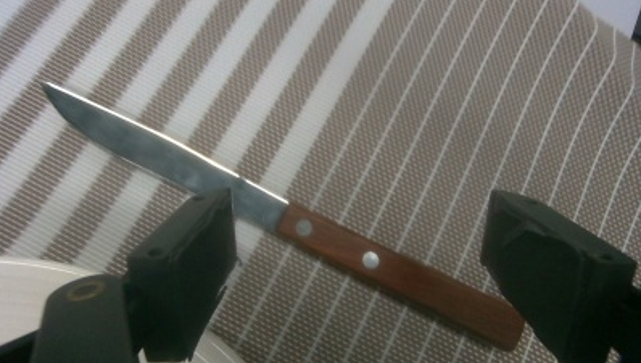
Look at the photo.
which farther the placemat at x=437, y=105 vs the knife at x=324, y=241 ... placemat
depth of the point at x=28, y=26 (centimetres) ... 15.3
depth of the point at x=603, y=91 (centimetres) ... 16.9
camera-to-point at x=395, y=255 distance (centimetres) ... 13.7
